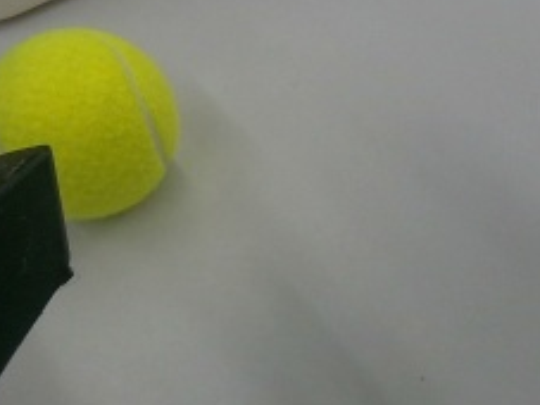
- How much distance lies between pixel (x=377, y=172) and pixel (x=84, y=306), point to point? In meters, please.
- 0.122 m
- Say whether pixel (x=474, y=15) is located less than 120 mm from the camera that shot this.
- no
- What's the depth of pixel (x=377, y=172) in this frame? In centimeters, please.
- 21.3 cm
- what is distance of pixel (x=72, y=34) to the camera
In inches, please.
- 6.6 in
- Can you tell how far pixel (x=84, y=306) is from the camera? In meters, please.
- 0.184 m
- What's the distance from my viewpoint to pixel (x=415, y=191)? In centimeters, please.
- 20.7 cm
